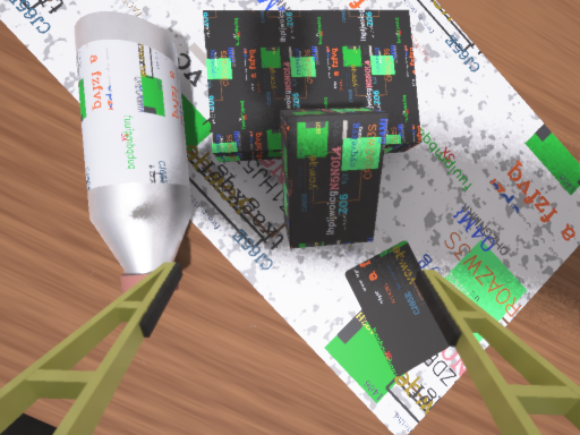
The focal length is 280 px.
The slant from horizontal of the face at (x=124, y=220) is 25°.
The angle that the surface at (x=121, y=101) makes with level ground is 10°.
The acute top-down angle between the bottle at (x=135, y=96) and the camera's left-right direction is 84°.
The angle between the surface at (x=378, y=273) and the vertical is 90°.
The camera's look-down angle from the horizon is 84°.
